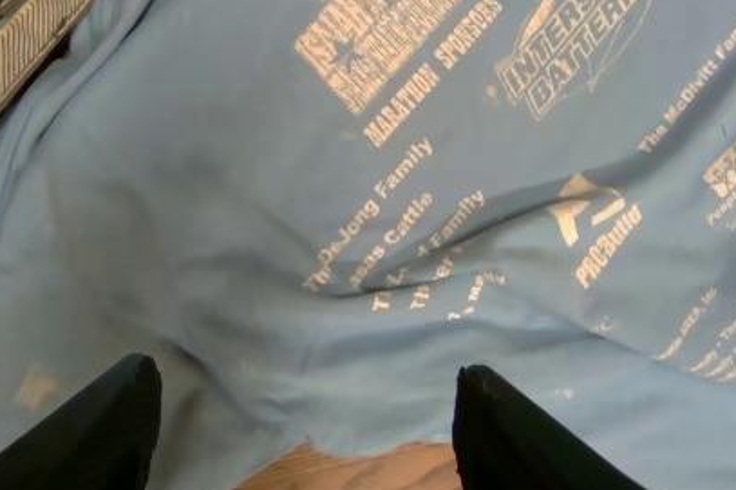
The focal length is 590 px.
The gripper needs to line up with the light blue fabric at (292,203); what side-to-side move does that take? (in centimetres) A rough figure will do. -> 1 cm left
How far forward, along the gripper's axis, is the light blue fabric at (292,203) from the tips of the jaws? (in centimetres) A rough figure will do. -> 20 cm
